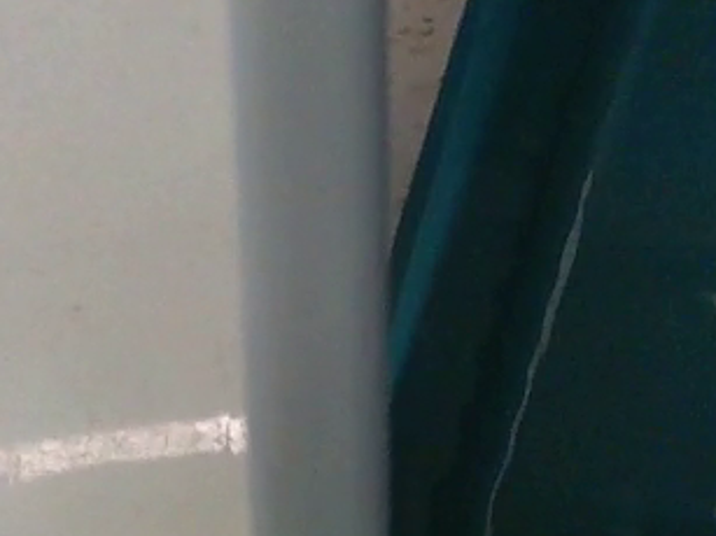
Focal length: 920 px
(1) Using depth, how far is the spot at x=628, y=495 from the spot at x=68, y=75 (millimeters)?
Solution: 223
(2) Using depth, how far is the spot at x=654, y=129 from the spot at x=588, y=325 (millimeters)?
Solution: 49
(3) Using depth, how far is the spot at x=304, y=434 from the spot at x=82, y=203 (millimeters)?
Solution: 262
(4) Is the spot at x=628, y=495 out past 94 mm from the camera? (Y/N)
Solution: Y
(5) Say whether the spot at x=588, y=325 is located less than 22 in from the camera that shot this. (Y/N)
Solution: Y
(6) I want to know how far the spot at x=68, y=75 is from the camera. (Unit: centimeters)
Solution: 31.0
